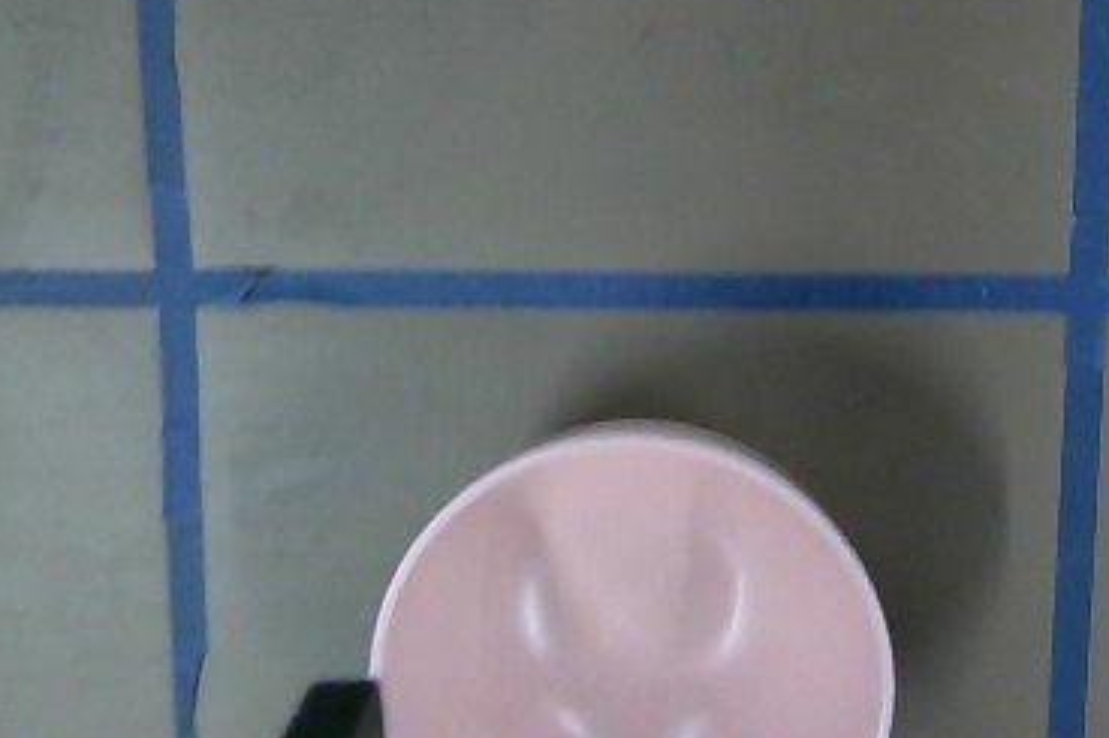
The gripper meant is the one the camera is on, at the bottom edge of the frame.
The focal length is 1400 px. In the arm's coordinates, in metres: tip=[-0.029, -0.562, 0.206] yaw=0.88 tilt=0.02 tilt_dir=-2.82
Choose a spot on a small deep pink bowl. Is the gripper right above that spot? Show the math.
Small deep pink bowl: at (637, 664)
Going straight down, the gripper lands at: (768, 353)
Error right in the picture ~ -0.036 m
Error up in the picture ~ -0.082 m
Picture right, in the arm's axes = (cos(yaw), sin(yaw)) = (cos(0.88), sin(0.88)) = (0.637, 0.771)
Picture up, in the arm's axes = (-sin(yaw), cos(yaw)) = (-0.771, 0.637)
Move = error right * picture right + error up * picture up = -0.036 * (0.637, 0.771) + (-0.082) * (-0.771, 0.637) = (0.040, -0.080) m
Goal = tip + move = (-0.029, -0.562) + (0.040, -0.080) = (0.011, -0.642) m
Distance to move = sqrt(0.040**2 + (-0.080)**2) = 0.089 m
Lined up (within 0.02 m)? 0.089 >= 0.02, so no
